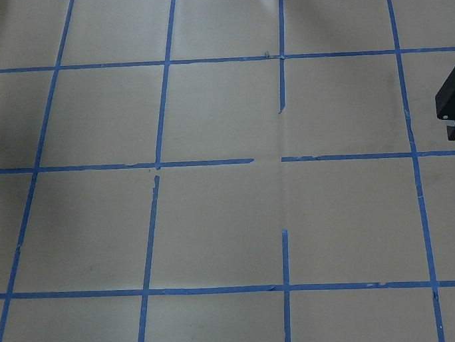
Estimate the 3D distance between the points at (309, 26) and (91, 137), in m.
0.51
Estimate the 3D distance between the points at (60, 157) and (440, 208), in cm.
72.6
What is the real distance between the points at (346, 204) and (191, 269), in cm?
29.7
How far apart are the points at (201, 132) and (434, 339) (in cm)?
55.3
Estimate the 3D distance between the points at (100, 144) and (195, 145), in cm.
19.3
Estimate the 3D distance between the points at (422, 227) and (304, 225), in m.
0.21
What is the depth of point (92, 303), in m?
0.79
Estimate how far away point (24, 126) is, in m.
0.95
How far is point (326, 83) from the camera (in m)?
0.95
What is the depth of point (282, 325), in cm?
76.2
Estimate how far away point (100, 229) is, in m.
0.84
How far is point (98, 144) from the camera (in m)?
0.92
